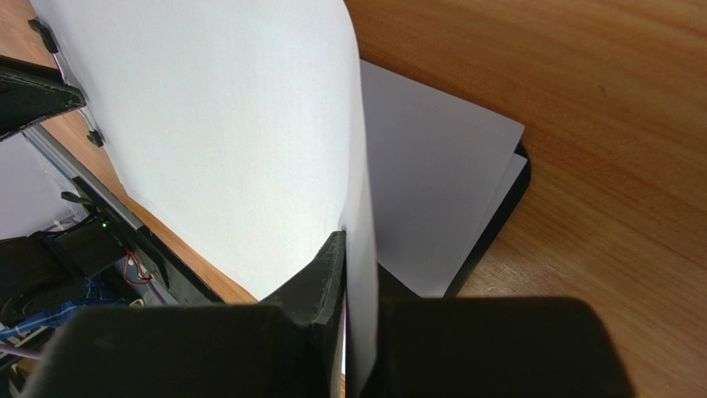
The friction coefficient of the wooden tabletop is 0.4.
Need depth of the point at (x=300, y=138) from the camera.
Around 5 inches.
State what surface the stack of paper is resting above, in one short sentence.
The stack of paper is above a brown wooden tabletop.
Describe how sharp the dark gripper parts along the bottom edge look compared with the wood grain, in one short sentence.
The dark gripper parts along the bottom edge look blurrier than the wood grain.
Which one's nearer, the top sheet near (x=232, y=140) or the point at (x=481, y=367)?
Looks like the point at (x=481, y=367).
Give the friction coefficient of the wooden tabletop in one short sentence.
The friction coefficient of the wooden tabletop is 0.4.
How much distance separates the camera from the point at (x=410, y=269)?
5 inches, roughly.
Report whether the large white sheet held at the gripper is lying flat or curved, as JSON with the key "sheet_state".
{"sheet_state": "curved"}
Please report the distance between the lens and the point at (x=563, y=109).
Somewhere near 3 inches.
